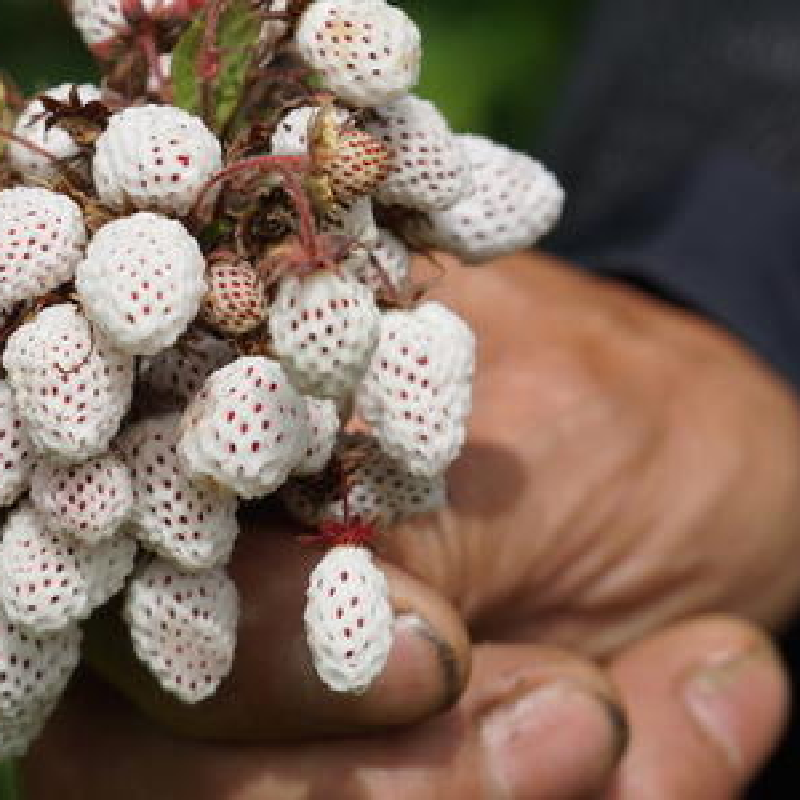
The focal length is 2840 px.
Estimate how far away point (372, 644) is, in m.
0.331
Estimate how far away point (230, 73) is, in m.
0.346
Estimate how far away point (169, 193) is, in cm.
32.4
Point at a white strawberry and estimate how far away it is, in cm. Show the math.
Pixel: (420, 388)
Endpoints: (414, 473), (425, 305)
Size in pixels = sqrt((425 - 414)^2 + (473 - 305)^2) = 168 px
Physical size ≈ 2.0 cm
Distance from the camera = focal length * physical size / size in pixels = 2840 * 2.0 / 168 = 33.8 cm
